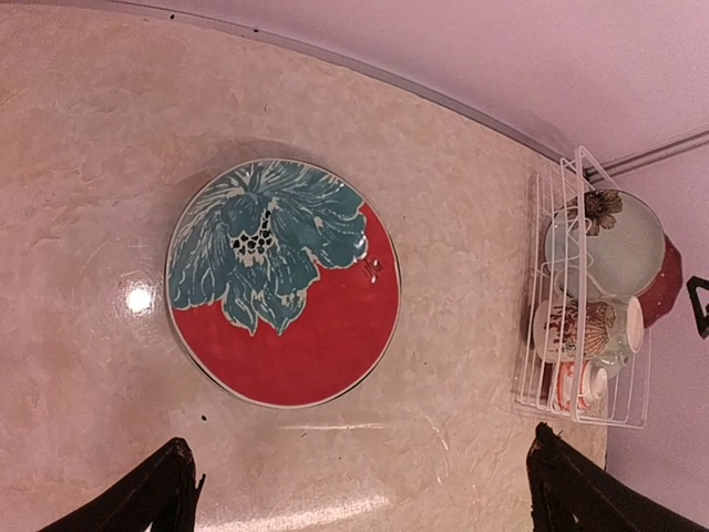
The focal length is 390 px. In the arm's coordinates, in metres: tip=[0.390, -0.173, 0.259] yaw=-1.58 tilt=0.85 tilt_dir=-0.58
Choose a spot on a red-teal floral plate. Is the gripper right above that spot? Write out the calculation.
Red-teal floral plate: at (281, 272)
Spot straight below the gripper: (202, 387)
Gap right in the picture ≈ 0.062 m
Gap up in the picture ≈ 0.101 m
Picture right, in the arm's axes = (cos(yaw), sin(yaw)) = (cos(-1.58), sin(-1.58)) = (-0.009, -1.000)
Picture up, in the arm's axes = (-sin(yaw), cos(yaw)) = (1.000, -0.009)
Move = gap right * picture right + gap up * picture up = 0.062 * (-0.009, -1.000) + 0.101 * (1.000, -0.009) = (0.100, -0.063) m
New position = tip + move = (0.390, -0.173) + (0.100, -0.063) = (0.490, -0.236) m
Length of the move = sqrt(0.100^2 + (-0.063)^2) = 0.118 m
Lined up (within 0.02 m)? 0.118 >= 0.02, so no
